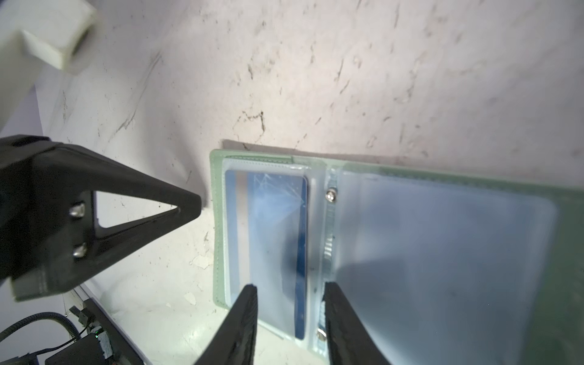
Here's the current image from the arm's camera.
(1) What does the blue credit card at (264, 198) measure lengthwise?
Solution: 9.2 cm
